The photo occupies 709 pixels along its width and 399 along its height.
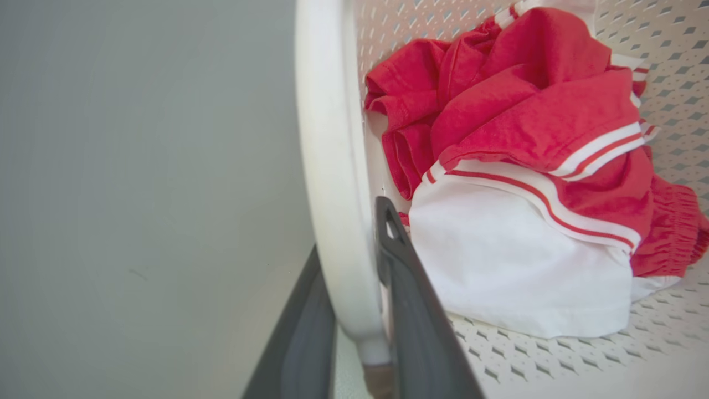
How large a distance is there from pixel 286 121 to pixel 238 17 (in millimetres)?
86

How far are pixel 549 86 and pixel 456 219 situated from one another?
8.2 centimetres

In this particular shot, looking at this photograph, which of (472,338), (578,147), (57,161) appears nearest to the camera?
(578,147)

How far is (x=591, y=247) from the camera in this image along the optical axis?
138 mm

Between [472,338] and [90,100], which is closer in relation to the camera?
[472,338]

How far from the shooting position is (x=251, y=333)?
191mm

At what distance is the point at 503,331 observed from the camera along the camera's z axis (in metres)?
0.143

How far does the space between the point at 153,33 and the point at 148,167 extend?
10.0cm

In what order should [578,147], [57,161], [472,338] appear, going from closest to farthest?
1. [578,147]
2. [472,338]
3. [57,161]

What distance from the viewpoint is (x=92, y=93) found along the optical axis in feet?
0.614

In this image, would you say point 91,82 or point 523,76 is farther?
point 91,82

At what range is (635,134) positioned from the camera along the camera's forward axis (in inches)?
4.90

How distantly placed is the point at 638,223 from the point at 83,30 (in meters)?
0.384

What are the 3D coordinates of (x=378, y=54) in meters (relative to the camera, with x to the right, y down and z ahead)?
(0.015, -0.083, 0.163)

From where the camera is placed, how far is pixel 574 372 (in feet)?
0.390

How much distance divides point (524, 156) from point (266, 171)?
0.523 feet

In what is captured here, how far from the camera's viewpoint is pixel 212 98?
0.635 feet

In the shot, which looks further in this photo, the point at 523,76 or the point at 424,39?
the point at 424,39

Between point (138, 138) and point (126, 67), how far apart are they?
0.054 m

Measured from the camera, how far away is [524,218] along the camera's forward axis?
0.465ft

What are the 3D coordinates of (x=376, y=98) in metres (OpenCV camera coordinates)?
(0.014, -0.054, 0.159)

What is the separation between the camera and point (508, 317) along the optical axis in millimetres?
142

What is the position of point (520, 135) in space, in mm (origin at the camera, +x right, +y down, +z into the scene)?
(80, -26, 128)
